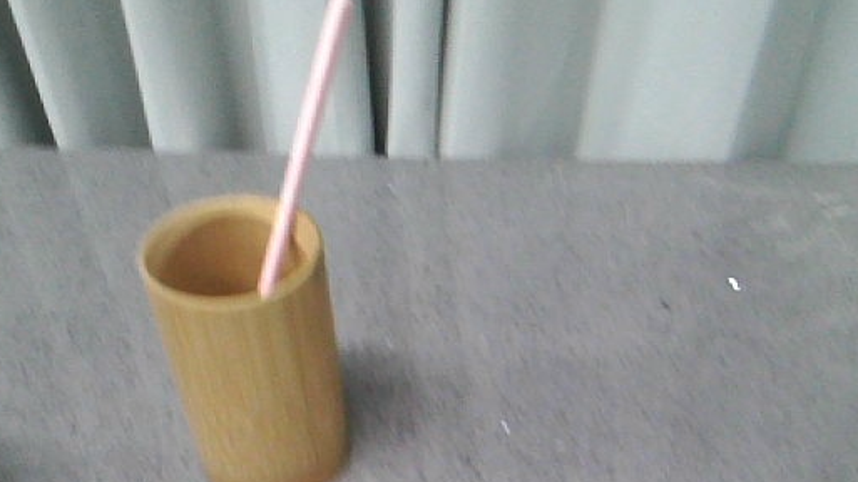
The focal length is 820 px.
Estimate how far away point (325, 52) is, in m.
0.353
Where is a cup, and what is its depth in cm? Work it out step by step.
Position in the image: (253, 360)
Edges: (171, 362), (334, 335)
Size in pixels = sqrt((334 - 171)^2 + (362 - 335)^2) = 165 px
Actual size: about 7.1 cm
Distance = focal length * actual size / size in pixels = 820 * 7.1 / 165 = 35.3 cm
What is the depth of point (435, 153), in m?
0.683
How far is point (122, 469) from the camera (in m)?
0.435
